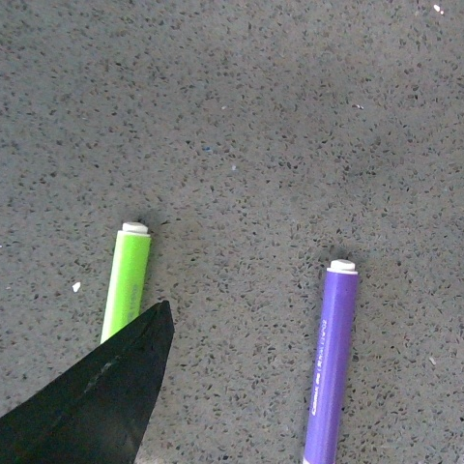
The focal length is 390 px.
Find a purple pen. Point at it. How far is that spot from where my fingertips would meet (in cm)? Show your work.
Where the fingertips would meet: at (323, 319), depth ≈ 10.2 cm
Purple pen: at (331, 357), depth ≈ 18.2 cm
Ahead = object depth - fingertip depth = 18.2 - 10.2 = 8.0 cm
Right of the fingertips ≈ 1.1 cm
Down from the fingertips ≈ 3.5 cm
Distance = sqrt(ahead^2 + right^2 + down^2) = sqrt(8.0^2 + 1.1^2 + 3.5^2) = 8.8 cm
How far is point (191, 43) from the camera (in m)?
0.200
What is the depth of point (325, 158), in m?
0.196
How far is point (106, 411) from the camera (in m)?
0.070
